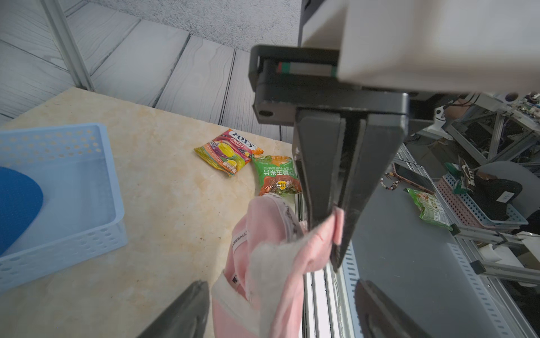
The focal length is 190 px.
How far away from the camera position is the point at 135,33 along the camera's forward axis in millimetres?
523

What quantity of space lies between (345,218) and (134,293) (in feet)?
1.184

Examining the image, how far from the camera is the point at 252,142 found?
0.621 m

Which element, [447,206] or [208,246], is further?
[447,206]

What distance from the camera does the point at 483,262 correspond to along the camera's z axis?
0.537 metres

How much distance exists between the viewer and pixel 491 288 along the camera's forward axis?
0.506 m

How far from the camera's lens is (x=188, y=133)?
0.561 meters

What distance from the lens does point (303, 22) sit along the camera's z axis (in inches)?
3.95

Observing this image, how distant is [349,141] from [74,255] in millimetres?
404

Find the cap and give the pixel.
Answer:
[263,263]

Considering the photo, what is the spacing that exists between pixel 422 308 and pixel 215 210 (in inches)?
19.68

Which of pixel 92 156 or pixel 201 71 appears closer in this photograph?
pixel 92 156

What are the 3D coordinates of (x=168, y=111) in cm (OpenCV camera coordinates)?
(-34.6, -20.1, 60.1)

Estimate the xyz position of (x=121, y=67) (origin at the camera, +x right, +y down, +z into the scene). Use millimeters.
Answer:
(-463, -314, 566)

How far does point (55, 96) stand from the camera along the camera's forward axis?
51.1 centimetres

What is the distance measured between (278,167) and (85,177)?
16.63 inches

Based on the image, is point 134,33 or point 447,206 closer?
point 134,33

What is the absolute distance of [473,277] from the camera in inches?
20.25
